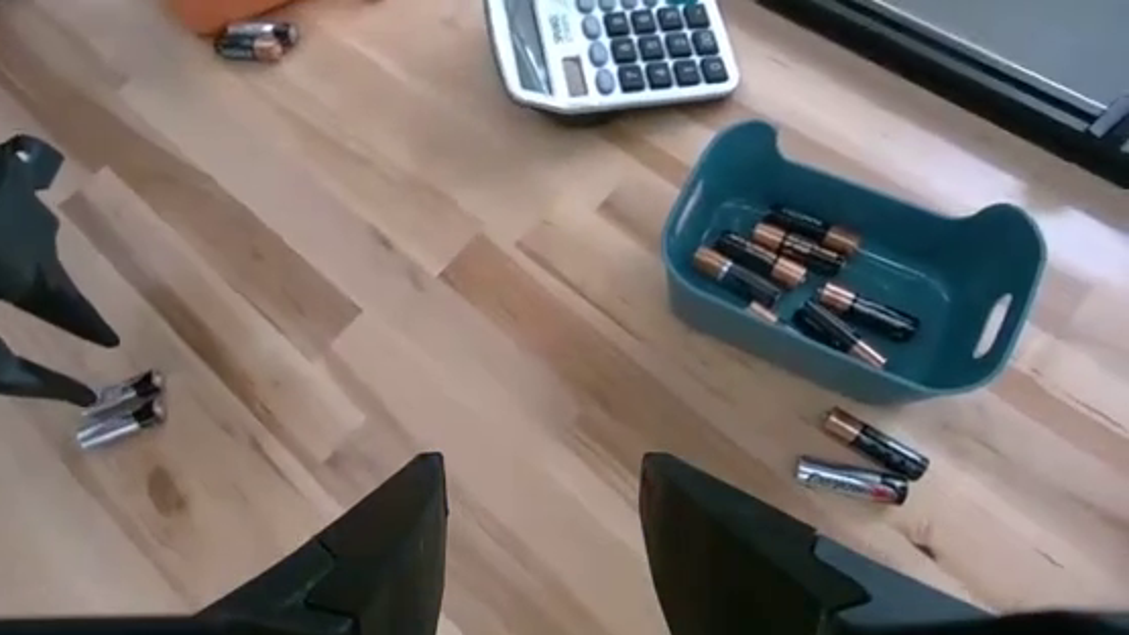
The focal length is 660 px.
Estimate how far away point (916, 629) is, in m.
0.05
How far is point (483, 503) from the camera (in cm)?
34.9
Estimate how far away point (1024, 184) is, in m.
0.36
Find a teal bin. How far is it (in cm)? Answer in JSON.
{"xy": [863, 267], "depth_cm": 35.5}
